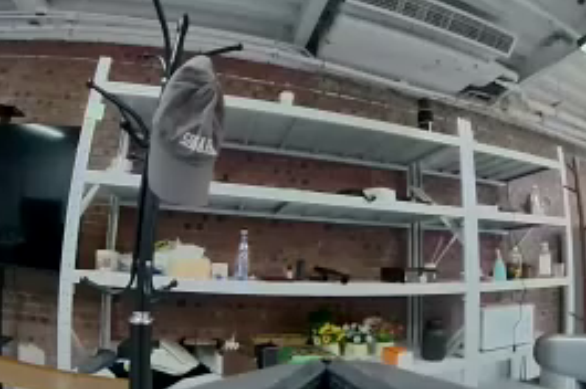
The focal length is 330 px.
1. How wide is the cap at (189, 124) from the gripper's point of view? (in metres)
0.127 metres
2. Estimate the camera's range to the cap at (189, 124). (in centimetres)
55.8 centimetres
